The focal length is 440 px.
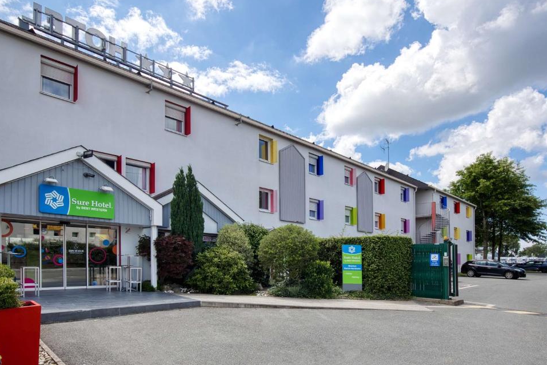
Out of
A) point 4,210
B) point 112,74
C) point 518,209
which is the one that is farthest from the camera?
point 518,209

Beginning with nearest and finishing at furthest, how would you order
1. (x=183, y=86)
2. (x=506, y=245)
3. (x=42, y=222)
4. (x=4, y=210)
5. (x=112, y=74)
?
1. (x=4, y=210)
2. (x=42, y=222)
3. (x=112, y=74)
4. (x=183, y=86)
5. (x=506, y=245)

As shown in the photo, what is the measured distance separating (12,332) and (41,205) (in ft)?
24.5

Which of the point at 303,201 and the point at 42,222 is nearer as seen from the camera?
the point at 42,222

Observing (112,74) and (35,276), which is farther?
(112,74)

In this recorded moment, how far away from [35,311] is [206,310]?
226 inches

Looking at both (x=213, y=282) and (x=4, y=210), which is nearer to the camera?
(x=4, y=210)

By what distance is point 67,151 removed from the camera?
481 inches

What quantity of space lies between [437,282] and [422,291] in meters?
0.68

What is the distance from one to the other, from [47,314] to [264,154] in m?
14.9

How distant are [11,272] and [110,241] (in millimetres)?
8195

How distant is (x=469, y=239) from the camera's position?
4706 centimetres

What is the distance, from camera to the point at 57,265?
1328cm

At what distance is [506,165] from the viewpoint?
47.7m

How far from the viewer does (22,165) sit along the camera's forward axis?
11180mm

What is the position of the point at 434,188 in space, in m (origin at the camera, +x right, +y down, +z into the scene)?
(14.21, 0.53, 39.12)

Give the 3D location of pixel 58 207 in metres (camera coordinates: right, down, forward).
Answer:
(-5.87, 0.69, 11.99)

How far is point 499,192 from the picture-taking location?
158ft

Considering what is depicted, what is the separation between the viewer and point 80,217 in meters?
12.6

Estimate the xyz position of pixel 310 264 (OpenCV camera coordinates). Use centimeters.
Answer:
(123, 269, 1458)

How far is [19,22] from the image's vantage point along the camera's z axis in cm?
1405

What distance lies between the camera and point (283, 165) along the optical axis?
22781 millimetres

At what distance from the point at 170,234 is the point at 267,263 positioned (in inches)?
135
